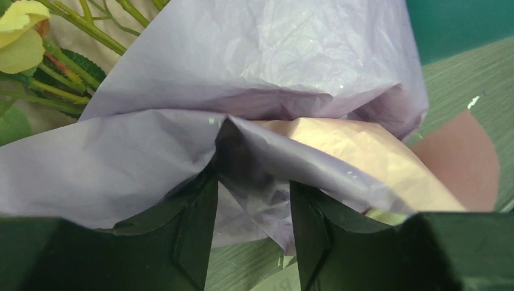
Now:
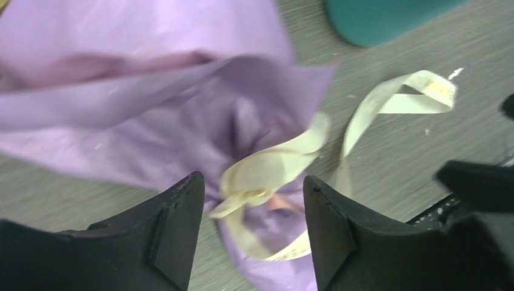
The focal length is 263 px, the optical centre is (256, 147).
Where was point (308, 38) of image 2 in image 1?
hidden
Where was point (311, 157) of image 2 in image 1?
hidden
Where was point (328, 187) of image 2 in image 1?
on the gripper
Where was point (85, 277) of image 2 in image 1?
on the gripper
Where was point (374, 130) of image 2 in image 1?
hidden
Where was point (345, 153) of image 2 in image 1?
hidden
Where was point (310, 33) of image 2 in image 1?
hidden
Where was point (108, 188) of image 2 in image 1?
hidden
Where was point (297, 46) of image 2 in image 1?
hidden
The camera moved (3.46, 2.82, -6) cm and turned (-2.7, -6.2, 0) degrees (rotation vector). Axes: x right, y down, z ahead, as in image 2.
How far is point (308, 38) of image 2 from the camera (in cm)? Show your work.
Same point in image 1: hidden, so can't triangulate
Depth ~ 27.3 cm
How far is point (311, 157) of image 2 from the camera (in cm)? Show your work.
Same point in image 1: hidden, so can't triangulate
Depth ~ 20.1 cm
